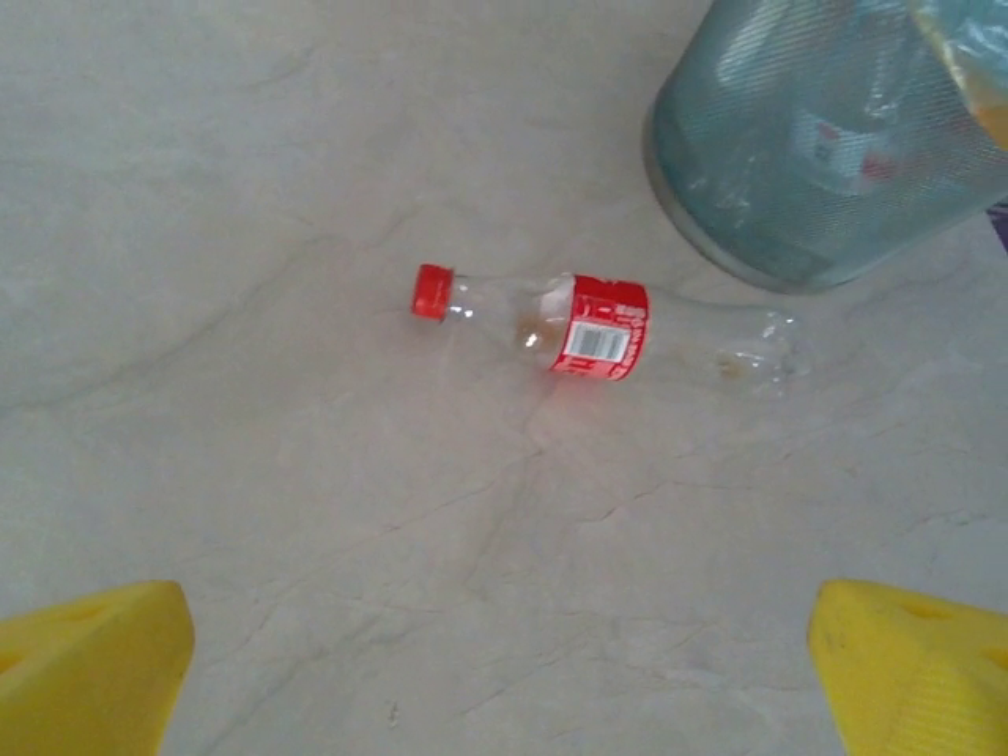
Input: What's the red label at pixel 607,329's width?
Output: 4.3 centimetres
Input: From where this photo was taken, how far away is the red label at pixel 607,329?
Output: 33.7 centimetres
